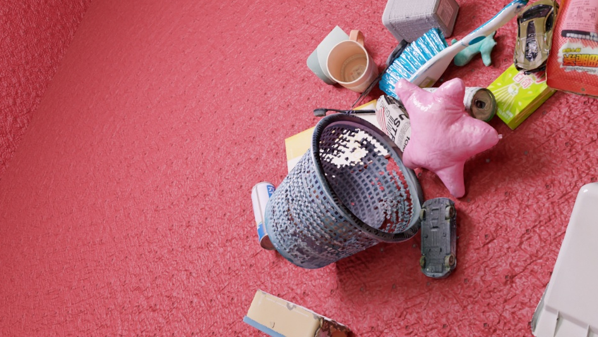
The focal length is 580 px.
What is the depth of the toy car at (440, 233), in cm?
87.1
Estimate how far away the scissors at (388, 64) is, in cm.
112.0
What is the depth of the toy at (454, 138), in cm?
88.6
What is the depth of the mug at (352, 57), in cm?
113.6
